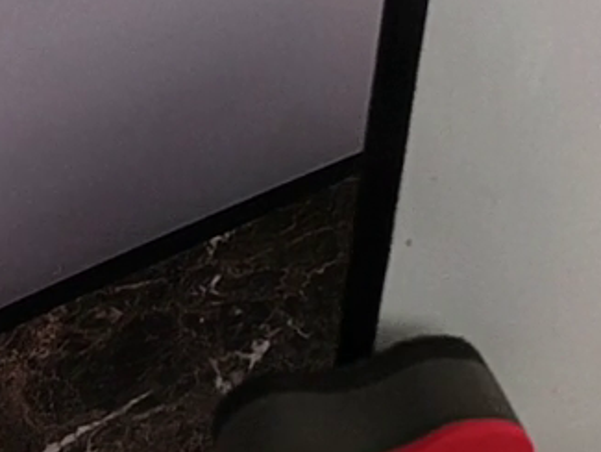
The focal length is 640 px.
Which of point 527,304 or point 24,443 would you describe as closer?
point 527,304

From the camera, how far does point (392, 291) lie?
9.0cm

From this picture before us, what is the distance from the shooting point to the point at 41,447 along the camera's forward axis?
0.922 feet

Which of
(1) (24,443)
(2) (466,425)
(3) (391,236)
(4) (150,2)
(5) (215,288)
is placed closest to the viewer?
(2) (466,425)

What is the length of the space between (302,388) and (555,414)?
44 millimetres

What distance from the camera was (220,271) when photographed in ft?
1.220

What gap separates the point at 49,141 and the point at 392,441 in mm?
302

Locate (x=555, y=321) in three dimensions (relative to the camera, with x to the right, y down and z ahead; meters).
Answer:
(0.038, 0.014, 0.088)

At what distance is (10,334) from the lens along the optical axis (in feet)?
1.079

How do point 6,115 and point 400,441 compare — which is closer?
point 400,441

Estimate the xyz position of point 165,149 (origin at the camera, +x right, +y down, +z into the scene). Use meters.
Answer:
(-0.081, -0.045, 0.373)

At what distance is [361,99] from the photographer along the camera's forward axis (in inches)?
17.87

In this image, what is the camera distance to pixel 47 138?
32.2 centimetres

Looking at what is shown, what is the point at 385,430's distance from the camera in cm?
7.2

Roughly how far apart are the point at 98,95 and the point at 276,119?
0.129 m

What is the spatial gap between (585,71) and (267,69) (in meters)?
0.326

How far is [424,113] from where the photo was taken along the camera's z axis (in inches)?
3.23

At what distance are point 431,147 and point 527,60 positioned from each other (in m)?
0.018

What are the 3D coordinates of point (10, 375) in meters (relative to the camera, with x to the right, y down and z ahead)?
(-0.156, 0.079, 0.311)

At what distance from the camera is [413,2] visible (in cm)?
7.7

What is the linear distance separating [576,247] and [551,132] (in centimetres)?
1.7

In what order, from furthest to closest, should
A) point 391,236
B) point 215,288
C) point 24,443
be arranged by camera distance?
point 215,288 > point 24,443 > point 391,236

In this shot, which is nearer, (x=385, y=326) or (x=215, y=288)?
(x=385, y=326)
